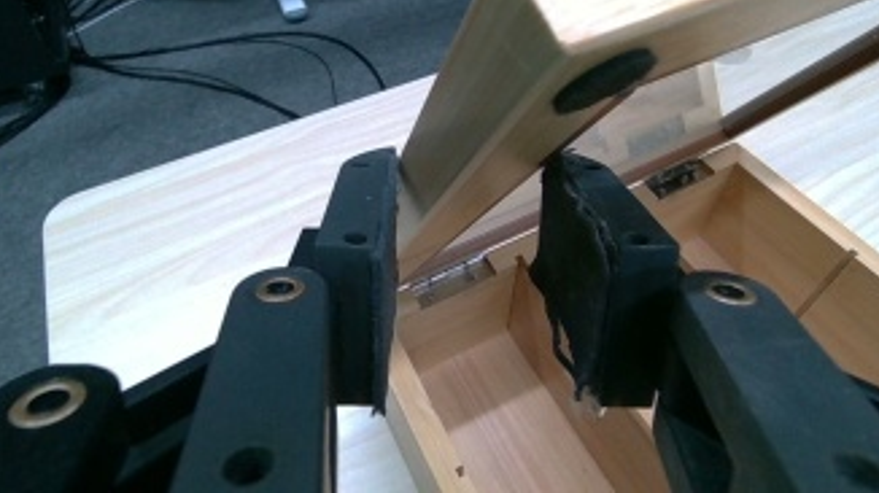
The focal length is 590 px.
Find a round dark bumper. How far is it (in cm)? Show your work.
Pixel: (605, 79)
Edge pixels: (552, 106), (654, 55)
Apparent size = √((654 - 552)² + (106 - 55)²) = 114 px
Real size ≈ 1.2 cm
Distance = focal length × real size / apparent size = 590 × 1.2 / 114 = 6.2 cm
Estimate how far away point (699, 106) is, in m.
0.320
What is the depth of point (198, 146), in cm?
136.3
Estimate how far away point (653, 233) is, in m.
0.077
